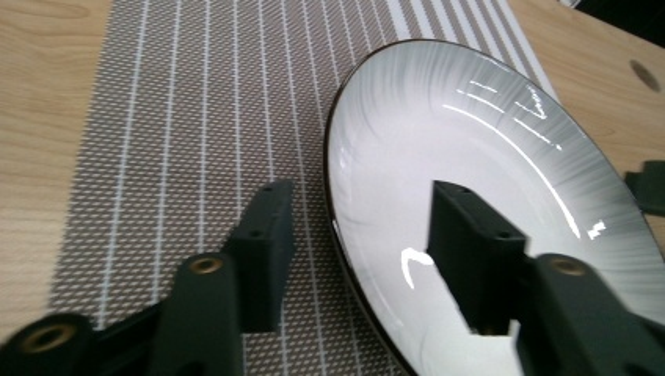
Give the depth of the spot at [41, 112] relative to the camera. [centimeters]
11

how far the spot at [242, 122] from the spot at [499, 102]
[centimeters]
14

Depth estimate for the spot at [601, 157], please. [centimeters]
19

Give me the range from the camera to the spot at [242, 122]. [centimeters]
14

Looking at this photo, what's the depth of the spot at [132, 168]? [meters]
0.11

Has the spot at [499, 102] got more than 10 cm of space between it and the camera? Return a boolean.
true

